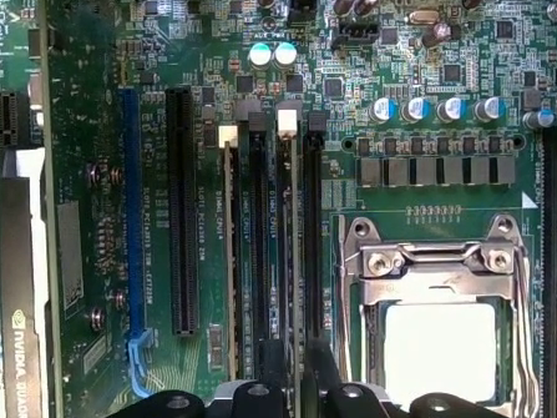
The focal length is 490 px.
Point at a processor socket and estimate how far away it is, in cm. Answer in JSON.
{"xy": [440, 338], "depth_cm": 18.3}
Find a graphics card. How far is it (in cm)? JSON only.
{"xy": [23, 312], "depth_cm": 11.6}
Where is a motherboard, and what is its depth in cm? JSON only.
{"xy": [110, 63], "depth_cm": 16.0}
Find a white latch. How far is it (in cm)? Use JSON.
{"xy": [288, 121], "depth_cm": 16.7}
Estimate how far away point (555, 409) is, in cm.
19.1
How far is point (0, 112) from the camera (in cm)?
17.6
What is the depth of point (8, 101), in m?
0.177
